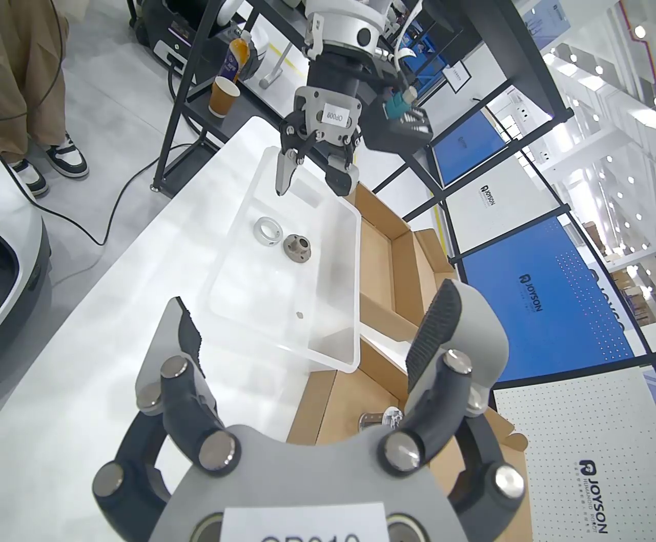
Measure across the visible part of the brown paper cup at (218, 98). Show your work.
True size ≈ 11.4 cm
Opposite edges: (210, 112), (231, 81)
Size in pixels = √((231 - 210)² + (112 - 81)²) = 37 px
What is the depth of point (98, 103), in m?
1.049
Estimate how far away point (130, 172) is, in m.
1.041
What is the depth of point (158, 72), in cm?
132.7
